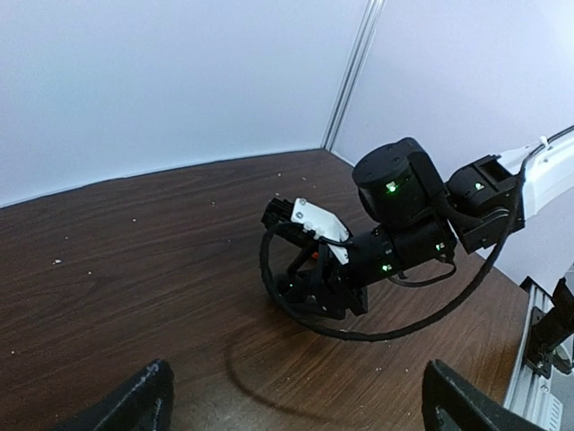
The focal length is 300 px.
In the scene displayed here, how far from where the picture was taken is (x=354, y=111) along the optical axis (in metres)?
0.870

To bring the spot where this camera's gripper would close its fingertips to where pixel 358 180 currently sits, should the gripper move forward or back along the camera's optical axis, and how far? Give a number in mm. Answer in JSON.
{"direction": "forward", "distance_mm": 161}

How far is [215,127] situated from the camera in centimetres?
62.6

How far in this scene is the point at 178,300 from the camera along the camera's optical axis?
33.6 cm

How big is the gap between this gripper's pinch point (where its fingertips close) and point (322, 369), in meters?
0.248

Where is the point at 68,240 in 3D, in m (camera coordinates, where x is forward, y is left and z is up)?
(0.348, 0.324, -0.022)

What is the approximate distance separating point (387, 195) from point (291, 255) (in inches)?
9.50

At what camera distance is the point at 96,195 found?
0.442m

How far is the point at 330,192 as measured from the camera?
670 millimetres

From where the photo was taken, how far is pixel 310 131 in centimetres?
86.5

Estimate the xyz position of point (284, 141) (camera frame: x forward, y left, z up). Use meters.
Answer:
(0.807, 0.028, 0.228)

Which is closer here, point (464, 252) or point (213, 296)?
point (213, 296)

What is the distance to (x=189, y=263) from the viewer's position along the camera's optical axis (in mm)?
389

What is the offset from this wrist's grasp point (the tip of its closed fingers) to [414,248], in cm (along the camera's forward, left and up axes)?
(18.2, -11.5, 3.0)

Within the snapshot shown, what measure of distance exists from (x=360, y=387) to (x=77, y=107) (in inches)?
23.20

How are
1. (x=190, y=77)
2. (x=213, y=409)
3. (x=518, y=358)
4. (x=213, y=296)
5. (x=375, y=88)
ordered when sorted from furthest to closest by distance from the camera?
1. (x=375, y=88)
2. (x=190, y=77)
3. (x=518, y=358)
4. (x=213, y=296)
5. (x=213, y=409)

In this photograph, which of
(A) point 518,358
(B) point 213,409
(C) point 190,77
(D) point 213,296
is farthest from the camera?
(C) point 190,77

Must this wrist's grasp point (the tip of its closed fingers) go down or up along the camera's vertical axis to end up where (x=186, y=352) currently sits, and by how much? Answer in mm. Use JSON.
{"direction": "down", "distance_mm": 82}

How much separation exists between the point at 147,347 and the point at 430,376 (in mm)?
286

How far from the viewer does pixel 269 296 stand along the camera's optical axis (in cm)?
38.1

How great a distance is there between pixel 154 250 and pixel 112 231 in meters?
0.080

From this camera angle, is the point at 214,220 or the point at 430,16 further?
the point at 430,16

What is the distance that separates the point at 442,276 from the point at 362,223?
19.2cm

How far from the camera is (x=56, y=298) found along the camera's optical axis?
0.899 ft

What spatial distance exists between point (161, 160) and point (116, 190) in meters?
0.136

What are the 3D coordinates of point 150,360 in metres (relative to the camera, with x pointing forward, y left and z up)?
(0.264, 0.149, -0.139)

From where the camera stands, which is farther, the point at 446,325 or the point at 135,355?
the point at 446,325
